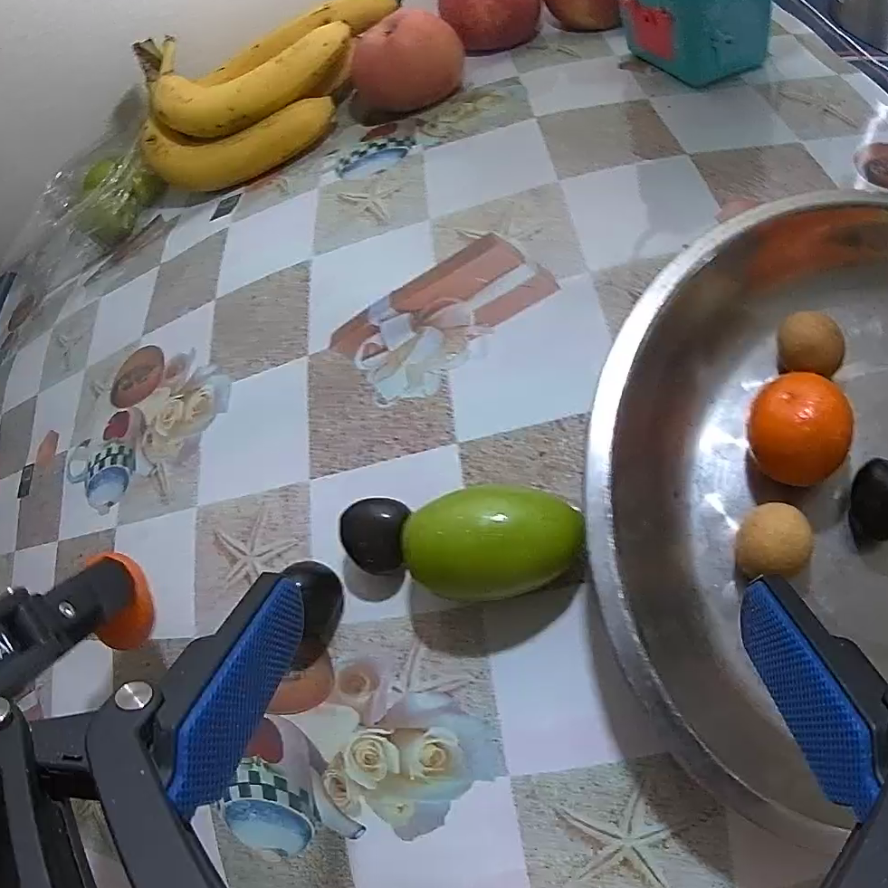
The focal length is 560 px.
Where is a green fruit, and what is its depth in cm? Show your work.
Pixel: (477, 543)
Edges: (492, 485), (492, 599)
Apparent size = 599 - 485 = 114 px
Physical size ~ 3.5 cm
Depth = focal length * physical size / apparent size = 560 * 3.5 / 114 = 17.2 cm
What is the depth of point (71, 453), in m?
0.270
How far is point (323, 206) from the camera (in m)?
0.289
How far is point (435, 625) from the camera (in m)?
0.184
